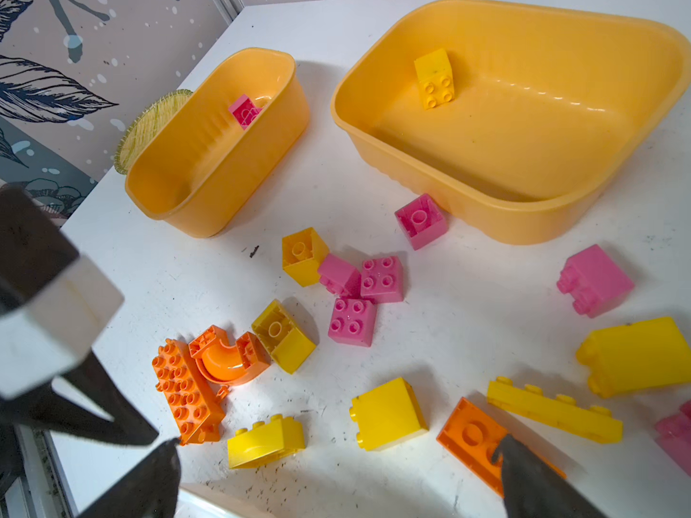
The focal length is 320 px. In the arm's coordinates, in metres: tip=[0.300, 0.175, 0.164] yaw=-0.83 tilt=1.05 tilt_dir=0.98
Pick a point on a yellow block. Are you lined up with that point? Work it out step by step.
Yellow block: pixel (640, 355)
Spot straight below the gripper: (424, 466)
Offset right in the image ≈ 0.127 m
Offset up in the image ≈ 0.045 m
Image right, in the arm's axes = (cos(yaw), sin(yaw)) = (cos(-0.83), sin(-0.83)) = (0.675, -0.738)
Image up, in the arm's axes = (-sin(yaw), cos(yaw)) = (0.738, 0.675)
Move = offset right × image right + offset up × image up = 0.127 × (0.675, -0.738) + 0.045 × (0.738, 0.675) = (0.119, -0.063) m
New position = tip + move = (0.300, 0.175) + (0.119, -0.063) = (0.419, 0.112) m
Length of the move = √(0.119² + (-0.063)²) = 0.135 m
Lined up (within 0.02 m)? 0.135 ≥ 0.02, so no
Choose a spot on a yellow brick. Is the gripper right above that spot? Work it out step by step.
Yellow brick: pixel (385, 411)
Spot straight below the gripper: (424, 466)
Offset right in the image ≈ -0.016 m
Offset up in the image ≈ 0.028 m
Image right, in the arm's axes = (cos(yaw), sin(yaw)) = (cos(-0.83), sin(-0.83)) = (0.675, -0.738)
Image up, in the arm's axes = (-sin(yaw), cos(yaw)) = (0.738, 0.675)
Move = offset right × image right + offset up × image up = -0.016 × (0.675, -0.738) + 0.028 × (0.738, 0.675) = (0.010, 0.031) m
New position = tip + move = (0.300, 0.175) + (0.010, 0.031) = (0.310, 0.206) m
Length of the move = √(0.010² + 0.031²) = 0.033 m
Lined up (within 0.02 m)? 0.033 ≥ 0.02, so no
